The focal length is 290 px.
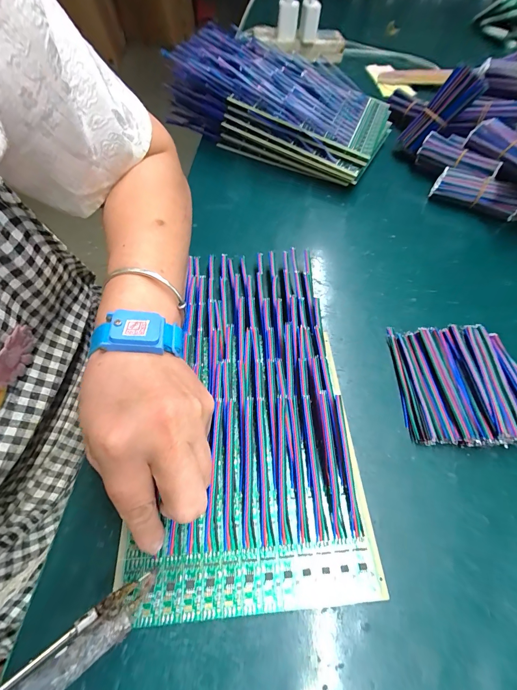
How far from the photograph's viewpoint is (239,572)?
7.15 inches

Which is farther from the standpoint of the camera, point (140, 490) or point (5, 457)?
point (5, 457)

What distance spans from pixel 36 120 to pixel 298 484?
29.2 centimetres

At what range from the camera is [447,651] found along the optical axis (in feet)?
0.553

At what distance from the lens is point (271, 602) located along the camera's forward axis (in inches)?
6.88

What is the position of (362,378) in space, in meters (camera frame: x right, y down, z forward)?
(0.093, 0.030, 0.260)

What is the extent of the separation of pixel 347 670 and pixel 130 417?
7.31 inches

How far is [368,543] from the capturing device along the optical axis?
19.3 centimetres

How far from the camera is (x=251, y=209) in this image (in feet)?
1.240

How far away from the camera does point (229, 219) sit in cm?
36.5

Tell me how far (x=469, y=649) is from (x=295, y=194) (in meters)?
0.459

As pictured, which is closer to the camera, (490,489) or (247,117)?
(490,489)

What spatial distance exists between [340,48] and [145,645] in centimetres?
102.4

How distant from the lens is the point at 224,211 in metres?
0.371

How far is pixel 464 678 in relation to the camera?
16.3 centimetres

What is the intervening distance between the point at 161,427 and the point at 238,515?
95 millimetres

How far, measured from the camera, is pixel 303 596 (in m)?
0.177

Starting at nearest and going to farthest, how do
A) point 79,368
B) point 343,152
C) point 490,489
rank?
point 490,489
point 79,368
point 343,152

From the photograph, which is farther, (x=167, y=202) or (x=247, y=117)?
(x=247, y=117)

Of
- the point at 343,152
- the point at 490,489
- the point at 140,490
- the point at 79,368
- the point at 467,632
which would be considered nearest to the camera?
the point at 140,490

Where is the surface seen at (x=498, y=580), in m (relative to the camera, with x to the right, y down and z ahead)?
(0.153, 0.151, 0.186)

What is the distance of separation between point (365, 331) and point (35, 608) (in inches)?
12.30

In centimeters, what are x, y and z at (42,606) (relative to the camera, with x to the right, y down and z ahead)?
(-12.6, 15.3, 17.1)
